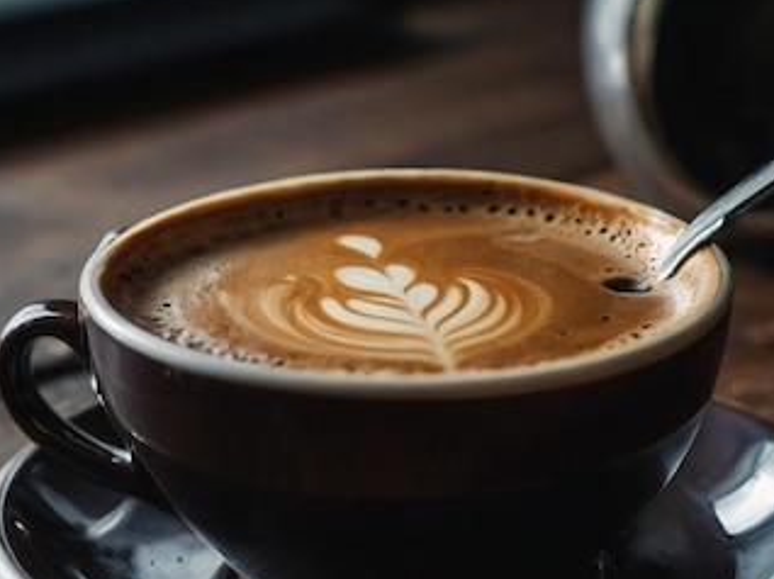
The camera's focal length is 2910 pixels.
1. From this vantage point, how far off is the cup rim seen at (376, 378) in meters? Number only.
0.463
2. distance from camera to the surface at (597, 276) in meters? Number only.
0.519
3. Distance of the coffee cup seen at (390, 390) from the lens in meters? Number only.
0.459
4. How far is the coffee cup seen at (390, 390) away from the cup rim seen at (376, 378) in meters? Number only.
0.005
